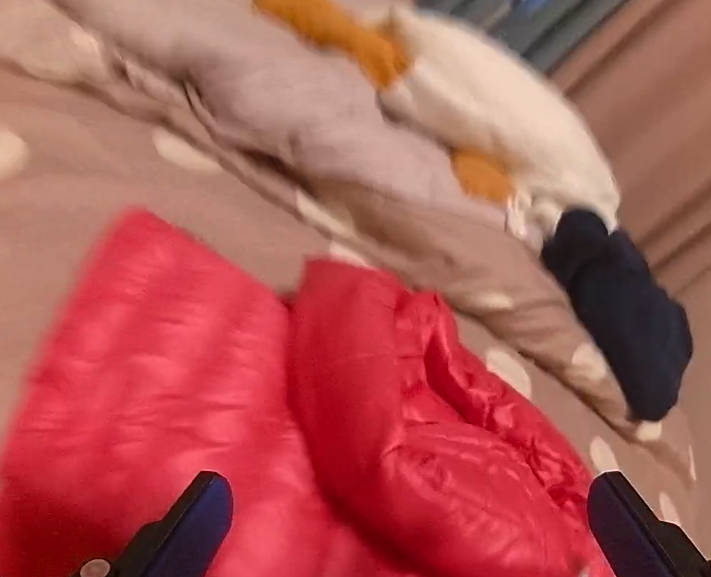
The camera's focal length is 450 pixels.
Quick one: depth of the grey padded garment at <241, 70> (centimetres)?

37.7 centimetres

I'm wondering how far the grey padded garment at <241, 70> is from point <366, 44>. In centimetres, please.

19.5 centimetres

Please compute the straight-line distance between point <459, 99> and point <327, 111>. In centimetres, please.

20.1 centimetres

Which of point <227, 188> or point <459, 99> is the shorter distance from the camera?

Point <227, 188>

